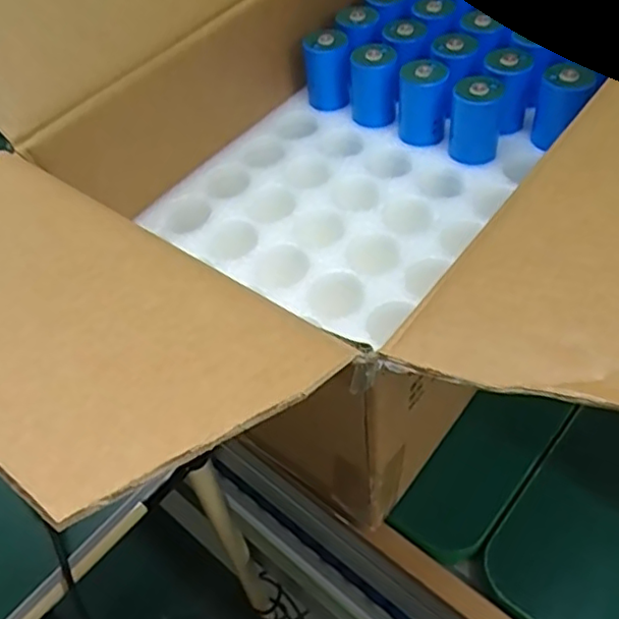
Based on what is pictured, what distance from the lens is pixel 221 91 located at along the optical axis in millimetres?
561

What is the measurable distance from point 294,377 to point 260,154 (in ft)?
1.18

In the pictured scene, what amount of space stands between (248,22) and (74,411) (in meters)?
0.42

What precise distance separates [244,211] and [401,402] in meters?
0.24

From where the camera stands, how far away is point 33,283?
0.30 m

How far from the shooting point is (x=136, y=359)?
26.4 cm

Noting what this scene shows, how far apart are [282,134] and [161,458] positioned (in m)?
0.43

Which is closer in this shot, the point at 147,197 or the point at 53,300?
the point at 53,300

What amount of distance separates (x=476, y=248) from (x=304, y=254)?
0.630ft

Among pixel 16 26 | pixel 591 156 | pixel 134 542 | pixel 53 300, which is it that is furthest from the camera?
pixel 134 542

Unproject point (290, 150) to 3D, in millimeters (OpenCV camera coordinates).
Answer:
(-17, -144, 581)

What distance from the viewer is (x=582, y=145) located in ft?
1.18

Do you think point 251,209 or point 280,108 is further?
point 280,108

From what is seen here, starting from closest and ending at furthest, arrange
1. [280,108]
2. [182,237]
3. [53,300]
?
[53,300] → [182,237] → [280,108]

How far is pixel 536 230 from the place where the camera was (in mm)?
315

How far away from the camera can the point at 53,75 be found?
45.4 centimetres

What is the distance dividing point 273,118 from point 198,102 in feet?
0.29

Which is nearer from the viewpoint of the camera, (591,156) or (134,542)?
(591,156)

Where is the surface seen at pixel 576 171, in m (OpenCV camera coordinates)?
(0.142, -0.073, 0.342)

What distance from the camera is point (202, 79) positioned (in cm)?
53.7

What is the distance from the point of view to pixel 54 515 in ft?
0.67

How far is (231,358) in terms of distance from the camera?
27.1cm

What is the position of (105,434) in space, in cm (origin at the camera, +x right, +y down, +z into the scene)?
(-7.3, 4.5, 23.0)
